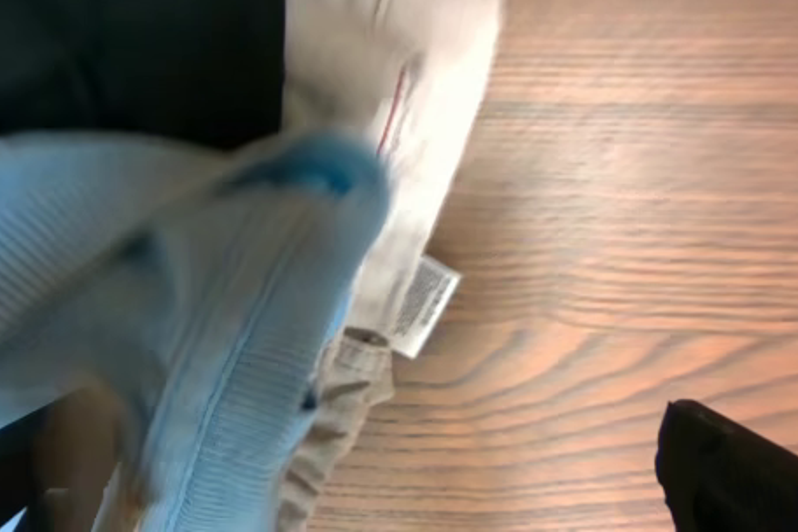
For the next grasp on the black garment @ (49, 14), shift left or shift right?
left

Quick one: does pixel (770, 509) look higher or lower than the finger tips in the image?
lower

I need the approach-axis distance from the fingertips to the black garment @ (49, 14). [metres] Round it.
approx. 0.07 metres

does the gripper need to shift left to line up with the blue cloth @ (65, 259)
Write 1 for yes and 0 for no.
1

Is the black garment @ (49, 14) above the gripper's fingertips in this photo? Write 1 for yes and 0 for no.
1

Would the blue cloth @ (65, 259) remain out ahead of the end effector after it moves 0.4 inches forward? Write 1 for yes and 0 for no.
1

